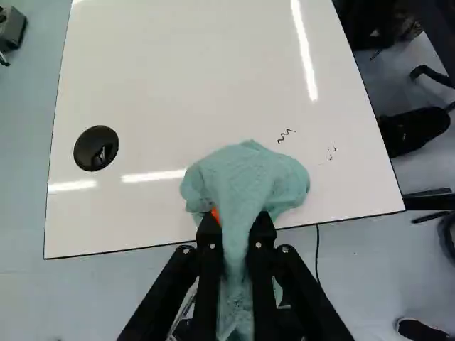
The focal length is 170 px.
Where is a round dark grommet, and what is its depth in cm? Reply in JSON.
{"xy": [96, 148], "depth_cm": 29.8}
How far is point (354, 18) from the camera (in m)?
1.020
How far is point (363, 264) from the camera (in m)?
0.942
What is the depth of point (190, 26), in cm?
34.7
